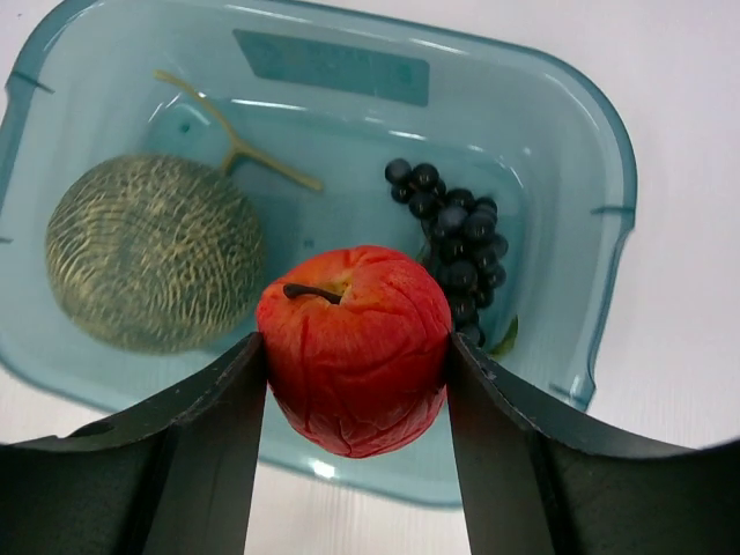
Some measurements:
width of the red fruit in scene:
0.05 m
measured distance the teal tray @ (338, 91) to the red fruit @ (355, 363):
0.24 m
camera depth of the teal tray:
0.31 m
